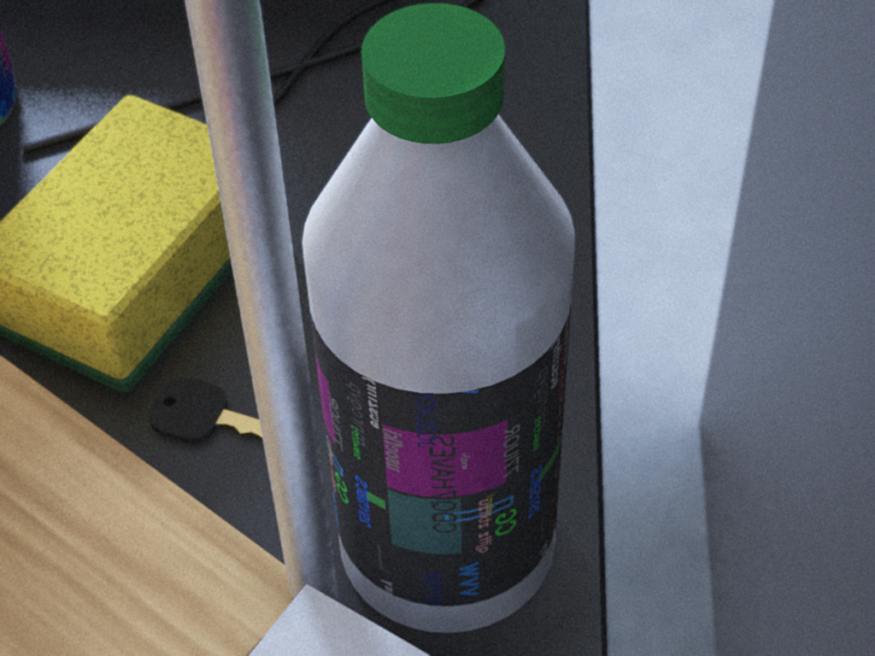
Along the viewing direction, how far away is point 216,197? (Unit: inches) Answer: 21
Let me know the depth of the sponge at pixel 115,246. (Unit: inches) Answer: 20
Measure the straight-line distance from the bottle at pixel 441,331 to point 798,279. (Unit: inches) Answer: 27
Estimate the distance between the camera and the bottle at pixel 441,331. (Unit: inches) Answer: 14
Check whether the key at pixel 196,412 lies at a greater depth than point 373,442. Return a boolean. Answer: true
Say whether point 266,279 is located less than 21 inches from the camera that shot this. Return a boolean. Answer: true
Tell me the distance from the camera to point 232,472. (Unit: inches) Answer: 20
